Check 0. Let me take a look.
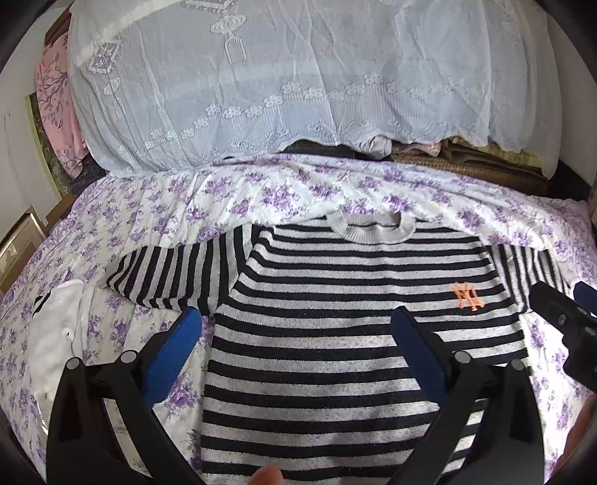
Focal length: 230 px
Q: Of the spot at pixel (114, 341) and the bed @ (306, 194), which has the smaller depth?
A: The spot at pixel (114, 341) is closer.
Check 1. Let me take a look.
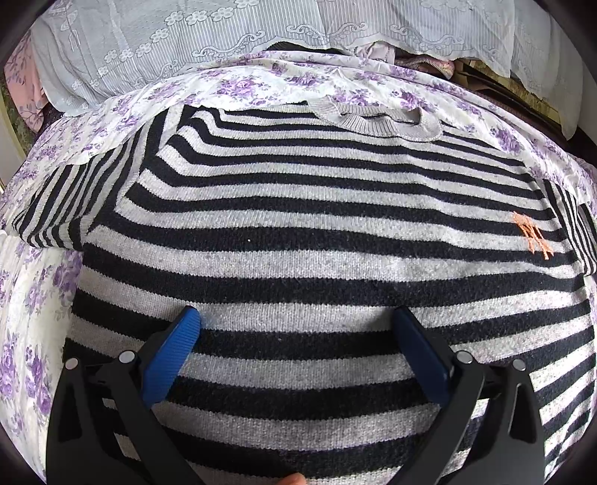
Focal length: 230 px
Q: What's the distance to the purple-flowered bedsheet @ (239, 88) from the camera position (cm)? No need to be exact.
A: Maybe 26 cm.
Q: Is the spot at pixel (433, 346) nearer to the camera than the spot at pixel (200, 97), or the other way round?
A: The spot at pixel (433, 346) is closest.
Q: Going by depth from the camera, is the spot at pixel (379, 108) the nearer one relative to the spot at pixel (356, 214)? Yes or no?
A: No.
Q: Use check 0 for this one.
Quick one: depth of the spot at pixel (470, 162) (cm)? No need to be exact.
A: Roughly 50 cm from the viewpoint.
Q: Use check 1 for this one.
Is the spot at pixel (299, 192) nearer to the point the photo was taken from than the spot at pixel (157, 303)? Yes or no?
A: No.
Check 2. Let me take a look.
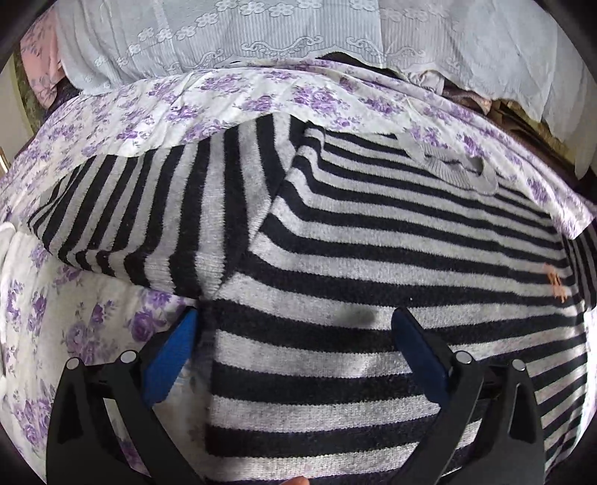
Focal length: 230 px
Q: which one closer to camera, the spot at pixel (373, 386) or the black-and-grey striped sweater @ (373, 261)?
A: Closer: the spot at pixel (373, 386)
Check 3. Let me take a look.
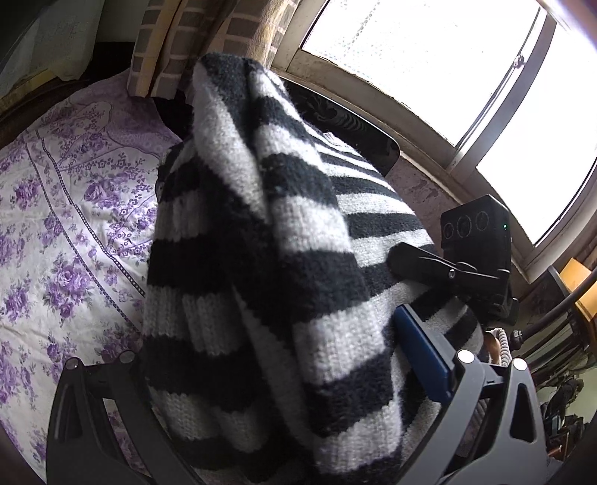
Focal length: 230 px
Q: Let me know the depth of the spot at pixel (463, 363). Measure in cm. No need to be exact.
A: 6 cm or so.
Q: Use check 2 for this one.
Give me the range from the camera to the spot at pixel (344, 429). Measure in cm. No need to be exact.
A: I'd say 8 cm.
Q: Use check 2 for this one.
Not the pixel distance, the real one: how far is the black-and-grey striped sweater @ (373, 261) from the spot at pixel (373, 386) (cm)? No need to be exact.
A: About 7 cm apart.
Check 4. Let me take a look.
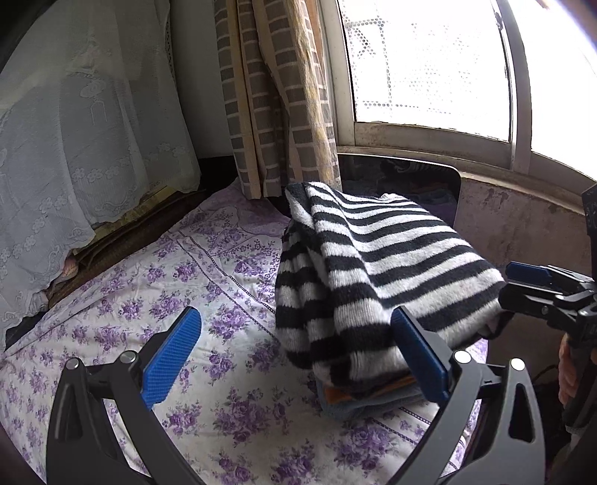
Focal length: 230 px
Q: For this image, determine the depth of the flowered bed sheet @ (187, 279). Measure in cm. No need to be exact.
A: 45 cm or so.
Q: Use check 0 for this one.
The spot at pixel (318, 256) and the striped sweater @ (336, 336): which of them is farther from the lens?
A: The spot at pixel (318, 256) is farther.
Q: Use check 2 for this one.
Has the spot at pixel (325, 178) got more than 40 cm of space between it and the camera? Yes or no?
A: No.
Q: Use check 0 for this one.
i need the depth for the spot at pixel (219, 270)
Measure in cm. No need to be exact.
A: Looks like 31 cm.
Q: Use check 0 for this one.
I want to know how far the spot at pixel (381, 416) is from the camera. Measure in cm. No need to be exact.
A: The depth is 17 cm.
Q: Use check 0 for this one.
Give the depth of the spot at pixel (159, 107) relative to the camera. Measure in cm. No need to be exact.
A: I'd say 52 cm.
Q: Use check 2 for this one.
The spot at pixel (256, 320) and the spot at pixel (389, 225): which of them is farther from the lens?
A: The spot at pixel (389, 225) is the farther one.
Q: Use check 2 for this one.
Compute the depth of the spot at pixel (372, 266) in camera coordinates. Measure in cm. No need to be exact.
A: I'd estimate 13 cm.
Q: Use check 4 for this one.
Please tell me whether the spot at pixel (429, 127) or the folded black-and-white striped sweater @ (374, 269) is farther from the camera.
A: The spot at pixel (429, 127), it's more distant.
